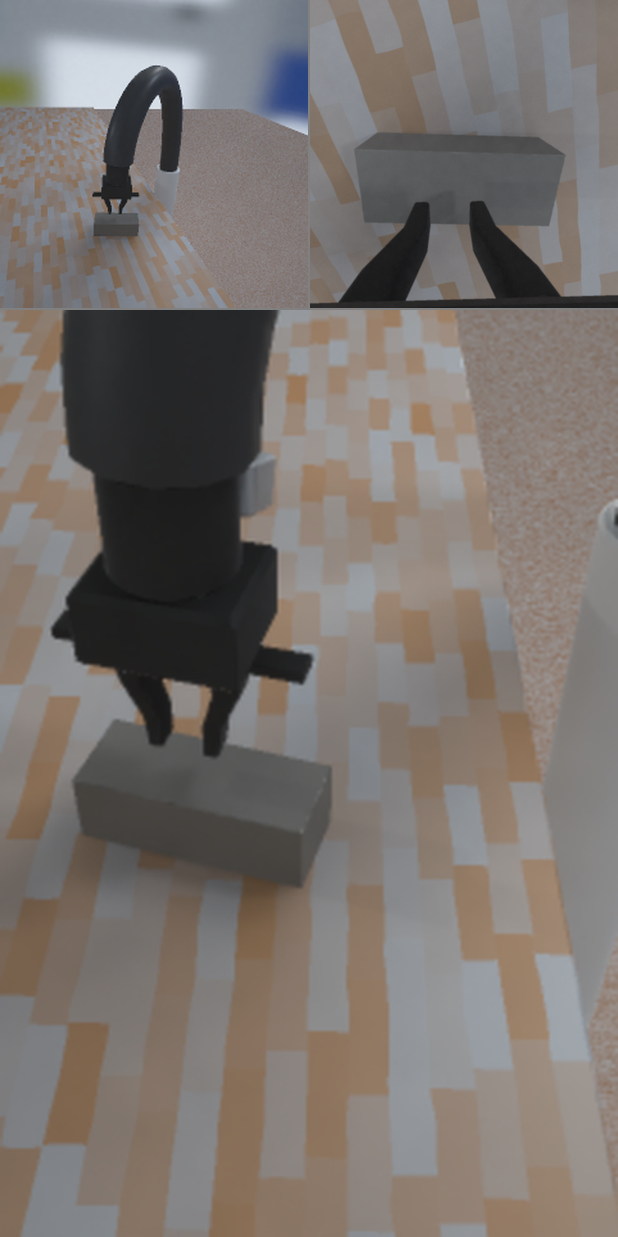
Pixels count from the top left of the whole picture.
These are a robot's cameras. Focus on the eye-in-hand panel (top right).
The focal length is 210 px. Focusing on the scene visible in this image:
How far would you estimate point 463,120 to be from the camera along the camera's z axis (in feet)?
0.459

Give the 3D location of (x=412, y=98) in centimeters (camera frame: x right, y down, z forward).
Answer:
(-3.4, -3.7, 13.3)

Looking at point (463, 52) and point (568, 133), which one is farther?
point (568, 133)

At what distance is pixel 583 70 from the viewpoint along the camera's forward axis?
134 mm

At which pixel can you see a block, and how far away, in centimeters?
(458,177), 11.2 centimeters

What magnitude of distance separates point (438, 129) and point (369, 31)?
71 mm

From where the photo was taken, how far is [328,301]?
19.1cm

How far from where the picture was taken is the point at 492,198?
4.65 inches

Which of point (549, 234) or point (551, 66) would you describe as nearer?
point (551, 66)

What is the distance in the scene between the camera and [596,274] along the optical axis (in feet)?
0.645

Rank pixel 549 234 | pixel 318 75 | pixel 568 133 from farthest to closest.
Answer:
pixel 549 234
pixel 568 133
pixel 318 75

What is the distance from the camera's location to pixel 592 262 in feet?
0.627

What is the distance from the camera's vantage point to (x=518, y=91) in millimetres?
136

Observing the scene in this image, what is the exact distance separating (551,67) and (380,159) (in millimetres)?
117

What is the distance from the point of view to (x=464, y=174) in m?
0.112

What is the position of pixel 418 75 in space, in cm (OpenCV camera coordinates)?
(-2.9, -4.9, 12.8)

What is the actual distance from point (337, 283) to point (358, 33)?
0.208 m

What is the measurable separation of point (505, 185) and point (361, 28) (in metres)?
0.124
